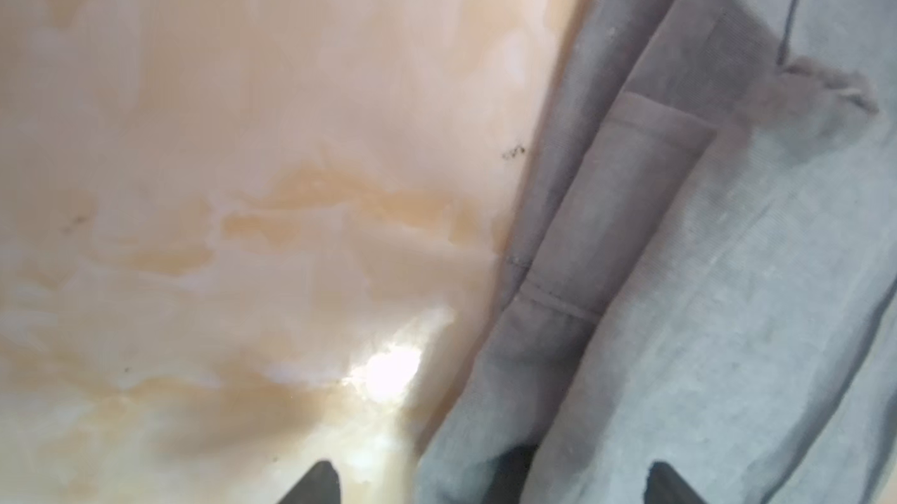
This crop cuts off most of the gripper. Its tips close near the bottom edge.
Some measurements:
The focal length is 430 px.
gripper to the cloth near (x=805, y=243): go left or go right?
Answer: Right.
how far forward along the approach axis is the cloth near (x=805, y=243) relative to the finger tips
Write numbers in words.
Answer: Twenty-four millimetres.
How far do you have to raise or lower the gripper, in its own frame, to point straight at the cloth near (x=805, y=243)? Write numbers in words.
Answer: Forty-five millimetres up.
